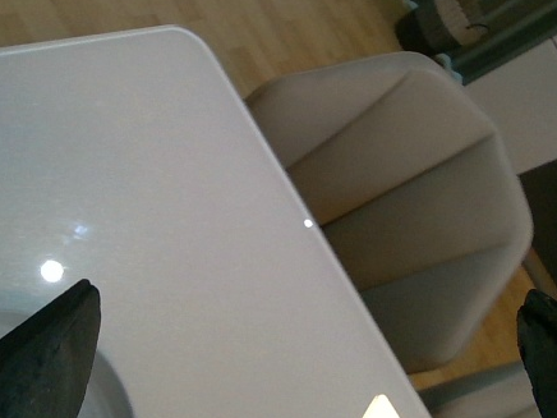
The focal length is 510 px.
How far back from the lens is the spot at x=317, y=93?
72.0 cm
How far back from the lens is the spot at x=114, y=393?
39.7 cm
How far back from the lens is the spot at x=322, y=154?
80.2 cm
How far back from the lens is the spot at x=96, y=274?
43.7 cm
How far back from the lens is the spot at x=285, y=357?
55.2 cm
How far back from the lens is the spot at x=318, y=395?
56.3 cm
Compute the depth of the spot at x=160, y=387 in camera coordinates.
43.4 cm
